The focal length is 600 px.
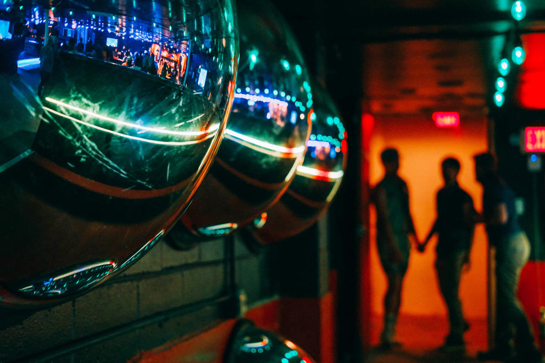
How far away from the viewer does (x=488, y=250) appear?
6293 mm

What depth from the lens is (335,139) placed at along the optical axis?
1.26 metres

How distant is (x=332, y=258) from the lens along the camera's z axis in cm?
433

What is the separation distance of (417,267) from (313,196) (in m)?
6.64

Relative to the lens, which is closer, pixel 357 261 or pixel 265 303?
pixel 265 303

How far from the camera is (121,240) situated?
396 mm

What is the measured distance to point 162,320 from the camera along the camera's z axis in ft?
4.71

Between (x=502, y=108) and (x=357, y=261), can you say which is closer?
(x=357, y=261)

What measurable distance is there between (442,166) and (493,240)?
0.75 m

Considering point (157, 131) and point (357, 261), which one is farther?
point (357, 261)

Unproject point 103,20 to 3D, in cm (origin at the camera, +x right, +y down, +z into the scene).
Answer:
(-10, -9, 34)

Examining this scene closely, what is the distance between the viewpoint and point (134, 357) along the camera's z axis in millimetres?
1026

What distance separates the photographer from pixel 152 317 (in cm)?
138

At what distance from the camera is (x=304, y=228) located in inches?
48.8

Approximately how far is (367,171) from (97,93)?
652 cm

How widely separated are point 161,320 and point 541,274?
5.17 meters

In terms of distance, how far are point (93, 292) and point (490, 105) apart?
5.90m

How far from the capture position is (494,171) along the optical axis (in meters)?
4.55

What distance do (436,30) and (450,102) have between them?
3710mm

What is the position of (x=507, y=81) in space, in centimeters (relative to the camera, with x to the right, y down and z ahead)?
(188, -80, 478)

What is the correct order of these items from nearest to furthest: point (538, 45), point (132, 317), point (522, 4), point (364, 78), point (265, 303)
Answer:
1. point (132, 317)
2. point (522, 4)
3. point (265, 303)
4. point (538, 45)
5. point (364, 78)

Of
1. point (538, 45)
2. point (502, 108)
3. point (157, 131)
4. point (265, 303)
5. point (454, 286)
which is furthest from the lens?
point (502, 108)

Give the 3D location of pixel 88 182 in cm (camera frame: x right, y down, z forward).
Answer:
(-10, 0, 34)
